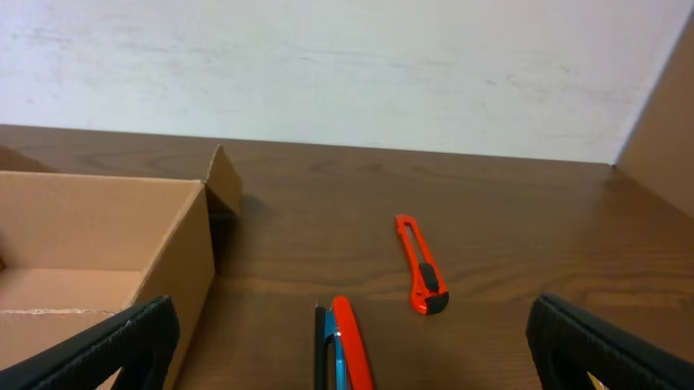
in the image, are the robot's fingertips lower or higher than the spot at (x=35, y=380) higher
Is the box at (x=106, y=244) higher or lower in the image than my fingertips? higher
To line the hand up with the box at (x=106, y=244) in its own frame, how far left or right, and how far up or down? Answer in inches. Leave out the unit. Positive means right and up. [-8.3, -3.9]
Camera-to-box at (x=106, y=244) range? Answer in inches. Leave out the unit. 12.2
